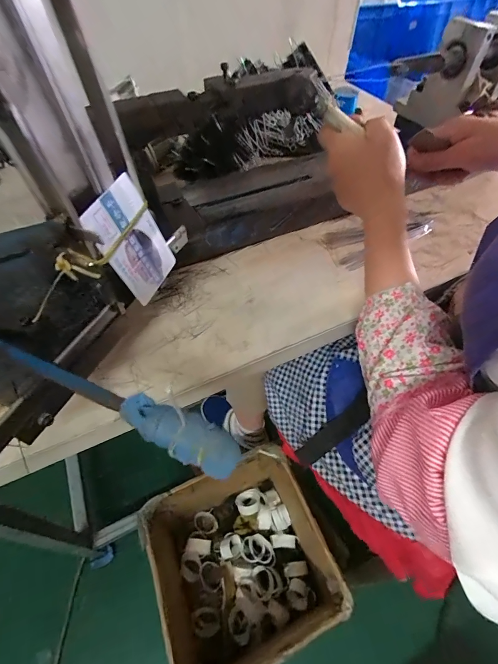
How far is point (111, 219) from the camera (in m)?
0.252
